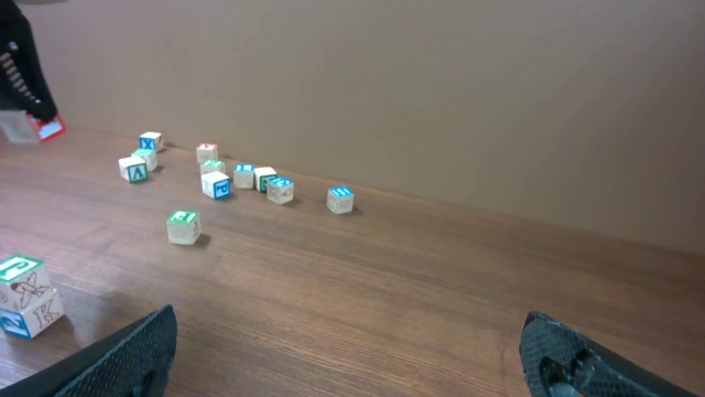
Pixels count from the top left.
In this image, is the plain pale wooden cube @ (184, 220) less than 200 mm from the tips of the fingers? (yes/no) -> no
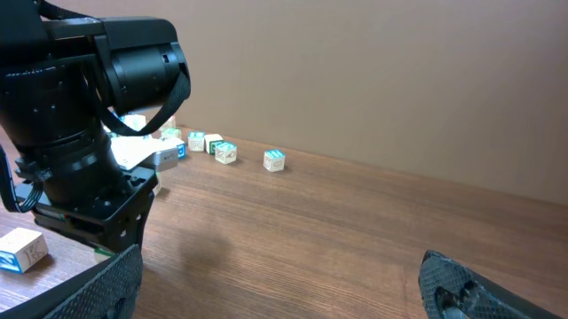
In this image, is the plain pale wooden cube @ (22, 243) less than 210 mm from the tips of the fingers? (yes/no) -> no
